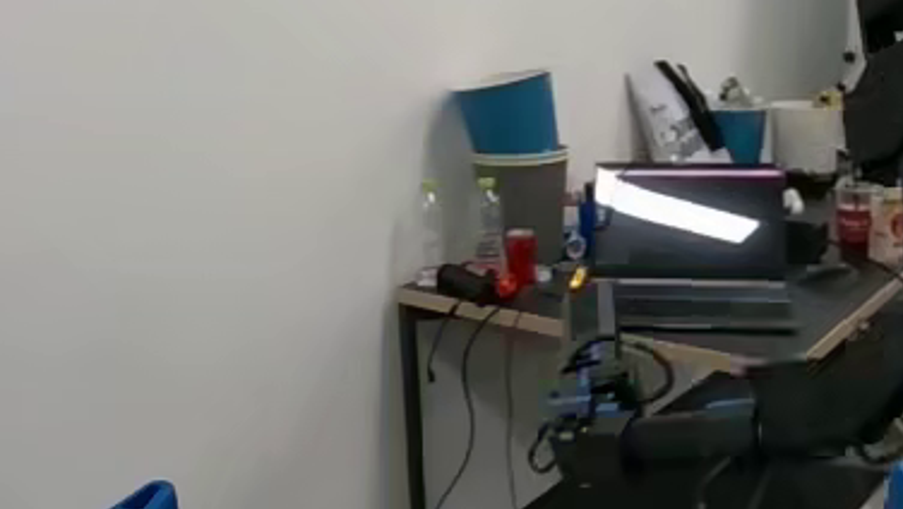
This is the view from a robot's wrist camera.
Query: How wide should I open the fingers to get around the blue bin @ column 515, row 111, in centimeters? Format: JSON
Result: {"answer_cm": 17.6}
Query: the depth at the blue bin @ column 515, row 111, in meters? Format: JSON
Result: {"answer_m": 1.833}
